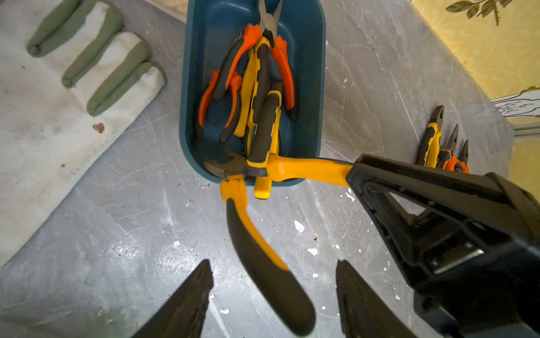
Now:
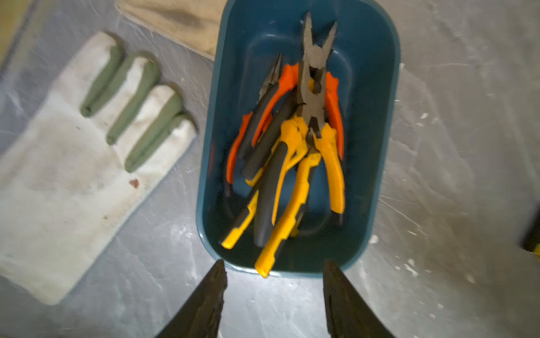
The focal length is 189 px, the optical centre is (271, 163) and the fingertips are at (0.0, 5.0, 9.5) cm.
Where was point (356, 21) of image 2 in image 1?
[296, 3]
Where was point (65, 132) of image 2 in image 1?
[7, 70]
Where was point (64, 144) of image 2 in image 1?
[5, 83]
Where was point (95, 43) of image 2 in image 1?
out of view
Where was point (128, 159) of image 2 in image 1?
[92, 101]
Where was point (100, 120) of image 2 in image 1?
[54, 61]
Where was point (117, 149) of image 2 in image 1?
[76, 92]
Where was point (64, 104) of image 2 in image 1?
[5, 41]
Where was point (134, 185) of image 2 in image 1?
[99, 129]
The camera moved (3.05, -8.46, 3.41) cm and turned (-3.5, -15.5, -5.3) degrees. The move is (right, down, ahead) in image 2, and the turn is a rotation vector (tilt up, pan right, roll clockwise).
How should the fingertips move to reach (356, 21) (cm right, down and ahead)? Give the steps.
Same point in image 1: (296, 3)
Lens distortion: small, but non-square pixels can throw off triangulation
Depth by eye ≈ 18.5 cm
Right of the camera ≈ 8.3 cm
Down from the camera ≈ -13.1 cm
From the fingertips = (right, down, depth) - fingertips = (8.3, -13.1, 18.5) - (0.0, 5.0, 9.5) = (8.3, -18.1, 9.0) cm
Between the fingers? no
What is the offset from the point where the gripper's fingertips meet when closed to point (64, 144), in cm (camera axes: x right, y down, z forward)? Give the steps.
Same point in image 1: (5, 83)
Lens distortion: small
With the camera's turn undone = (5, 83) rotated by (3.5, 15.5, 5.3) degrees = (119, 75)
Parallax in y = 75 - 144 = -69 px
Pixels from centre = 75 - 163 = -88 px
Depth = (focal length · move down - pixels from centre · move ahead) / parallax = (189 · (-8.46) - (-88) · 3.41) / (-69) = (-1598.94 - (-300.08)) / (-69) = -1298.86 / (-69) = 18.8 cm
Right of the camera ≈ -20.7 cm
Down from the camera ≈ -1.7 cm
From the fingertips = (right, down, depth) - fingertips = (-20.7, -1.7, 18.8) - (0.0, 5.0, 9.5) = (-20.7, -6.7, 9.3) cm
Between the fingers? no
